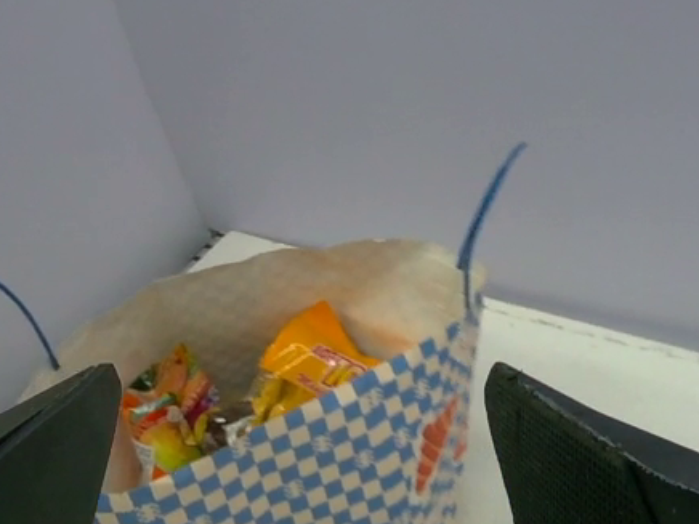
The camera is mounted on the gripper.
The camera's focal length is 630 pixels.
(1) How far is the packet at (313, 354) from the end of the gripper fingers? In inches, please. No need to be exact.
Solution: About 14 inches.
